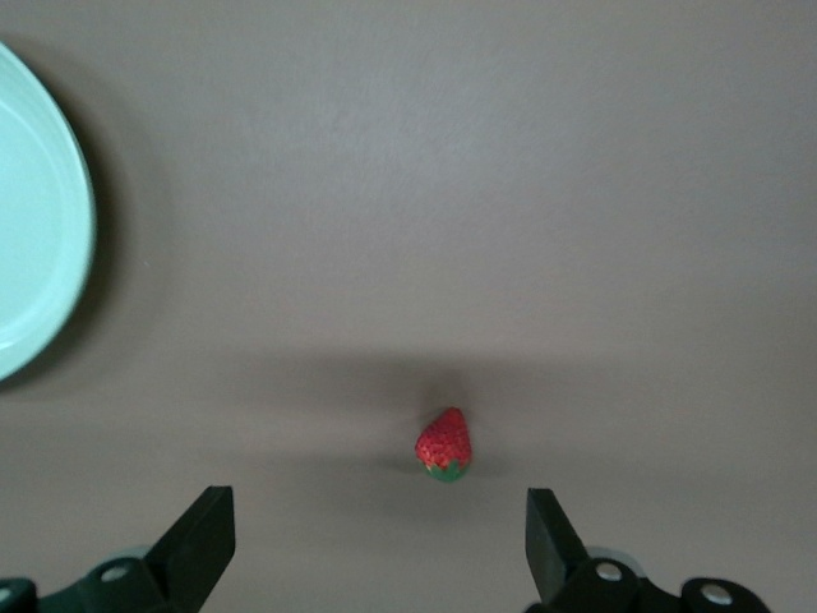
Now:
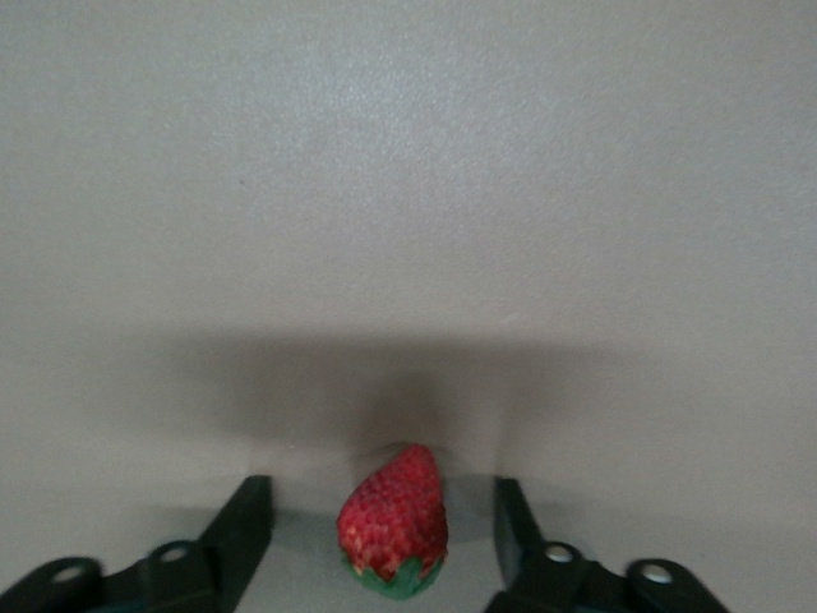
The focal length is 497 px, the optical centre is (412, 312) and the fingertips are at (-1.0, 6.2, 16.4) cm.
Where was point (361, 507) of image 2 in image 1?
[428, 437]
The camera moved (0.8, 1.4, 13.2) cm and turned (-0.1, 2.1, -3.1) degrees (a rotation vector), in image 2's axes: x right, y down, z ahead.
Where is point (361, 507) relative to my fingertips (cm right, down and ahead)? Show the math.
Same point in image 1: (428, 437)
Lens distortion: small
Without the rotation = (428, 437) rotated by (0.1, -2.1, 3.1) degrees = (403, 436)
Shift in y = 436 − 507 = -71 px
Pixels from centre = 436 − 312 = 124 px
Depth = (focal length × move down − pixels from centre × move ahead) / shift = (497 × 1.4 − 124 × 13.2) / (-71) = (695.8 − 1636.8) / (-71) = -941 / (-71) = 13.3 cm
Right of the camera = (x − centre x) × depth / focal length = (361 − 412) × 13.3 / 497 = -1.4 cm
Down from the camera = (y − centre y) × depth / focal length = (507 − 312) × 13.3 / 497 = 5.2 cm
Offset = (right, down, depth) − fingertips = (-1.4, 5.2, 13.3) − (-1.0, 6.2, 16.4) = (-0.4, -1.0, -3.1) cm
Would closing now pinch that exact spot? maybe
